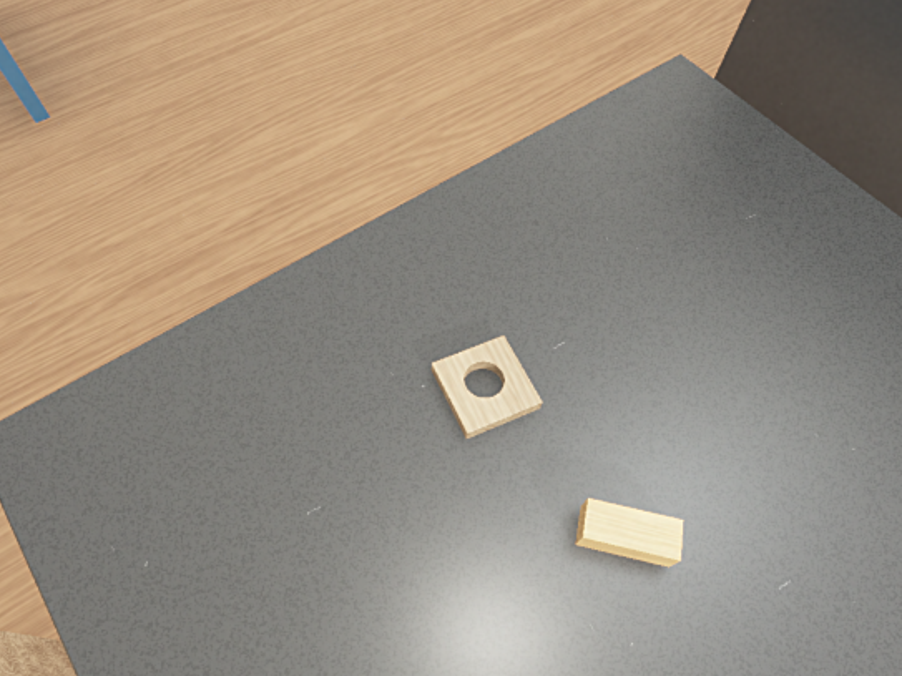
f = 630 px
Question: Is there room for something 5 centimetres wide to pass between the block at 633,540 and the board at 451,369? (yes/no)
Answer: yes

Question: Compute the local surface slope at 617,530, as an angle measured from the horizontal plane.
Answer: approximately 0 deg

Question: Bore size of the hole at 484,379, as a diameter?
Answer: approximately 3 centimetres

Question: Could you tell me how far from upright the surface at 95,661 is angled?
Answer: approximately 90 deg

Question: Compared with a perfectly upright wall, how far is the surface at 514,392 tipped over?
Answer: approximately 89 deg

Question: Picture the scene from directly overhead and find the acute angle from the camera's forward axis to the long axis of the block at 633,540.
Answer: approximately 81 deg

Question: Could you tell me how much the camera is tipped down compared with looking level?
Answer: approximately 59 deg

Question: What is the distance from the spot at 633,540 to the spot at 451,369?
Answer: approximately 17 centimetres

